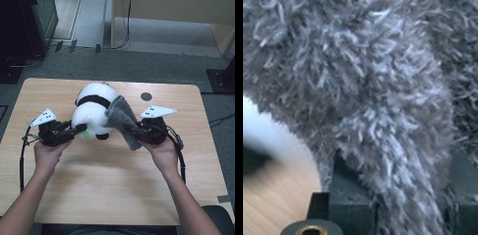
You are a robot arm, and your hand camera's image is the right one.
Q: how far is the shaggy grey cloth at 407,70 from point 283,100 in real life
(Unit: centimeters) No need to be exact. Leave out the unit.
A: 3
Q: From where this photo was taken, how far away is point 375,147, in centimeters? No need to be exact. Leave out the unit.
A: 8
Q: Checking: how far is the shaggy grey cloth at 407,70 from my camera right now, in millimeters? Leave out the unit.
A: 83
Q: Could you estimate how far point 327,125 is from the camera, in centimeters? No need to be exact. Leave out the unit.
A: 9
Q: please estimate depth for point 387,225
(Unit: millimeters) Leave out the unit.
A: 76
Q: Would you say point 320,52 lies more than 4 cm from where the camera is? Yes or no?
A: yes
